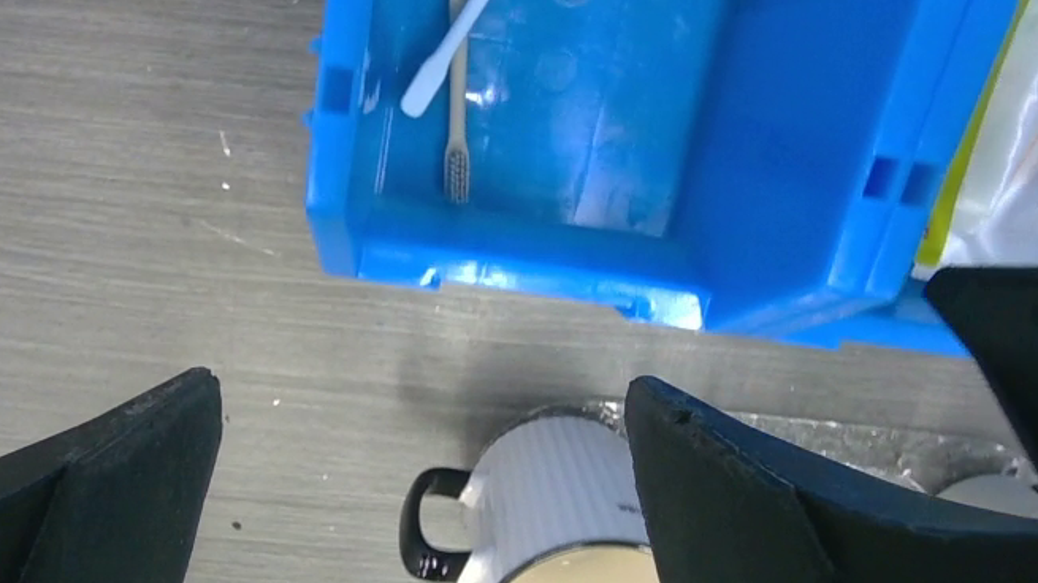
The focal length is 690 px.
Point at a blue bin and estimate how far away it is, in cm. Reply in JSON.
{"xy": [728, 64], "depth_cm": 26.1}
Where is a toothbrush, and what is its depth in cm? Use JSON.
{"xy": [430, 76], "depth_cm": 25.4}
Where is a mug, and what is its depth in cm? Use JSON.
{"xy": [557, 571], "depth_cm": 23.0}
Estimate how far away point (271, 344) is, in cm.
31.2
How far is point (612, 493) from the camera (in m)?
0.253
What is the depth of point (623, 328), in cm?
30.9
